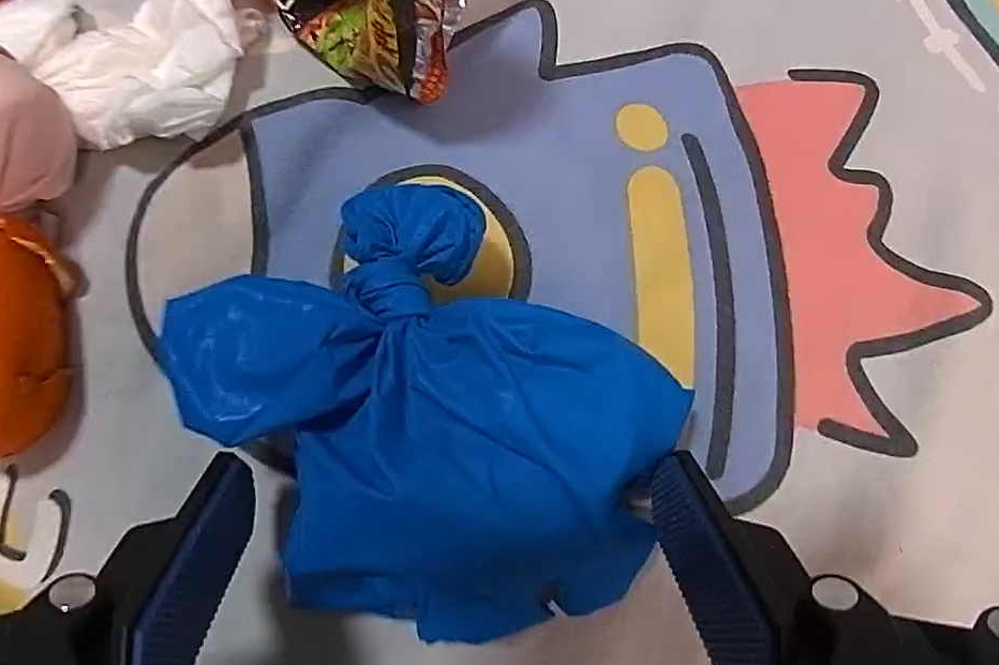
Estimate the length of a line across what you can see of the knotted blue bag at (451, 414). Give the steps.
Real size ≈ 6.4 cm
Edges: (294, 511), (600, 324)
Size in pixels = √((600 − 294)² + (511 − 324)²) = 359 px
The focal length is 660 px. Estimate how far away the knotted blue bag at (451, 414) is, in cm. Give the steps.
Depth = focal length × real size ÷ size in pixels = 660 × 6.4 ÷ 359 = 11.8 cm
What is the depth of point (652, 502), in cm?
11.2
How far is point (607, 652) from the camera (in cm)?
11.6
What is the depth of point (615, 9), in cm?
16.4
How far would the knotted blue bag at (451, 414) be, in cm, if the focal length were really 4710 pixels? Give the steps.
Depth = focal length × real size ÷ size in pixels = 4710 × 6.4 ÷ 359 = 84.0 cm
